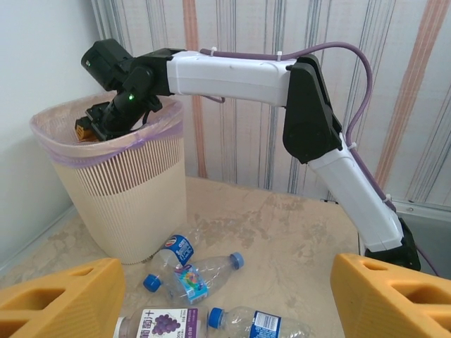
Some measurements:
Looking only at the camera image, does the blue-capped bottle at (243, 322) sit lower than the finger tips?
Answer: Yes.
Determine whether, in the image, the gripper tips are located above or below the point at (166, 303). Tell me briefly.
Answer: In the image, the gripper tips are above the point at (166, 303).
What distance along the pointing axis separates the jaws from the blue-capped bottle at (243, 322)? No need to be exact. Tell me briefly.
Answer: 21 centimetres along the approach axis.
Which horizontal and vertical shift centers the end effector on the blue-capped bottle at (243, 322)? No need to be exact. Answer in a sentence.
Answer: Slide 3 centimetres to the right and 33 centimetres down.
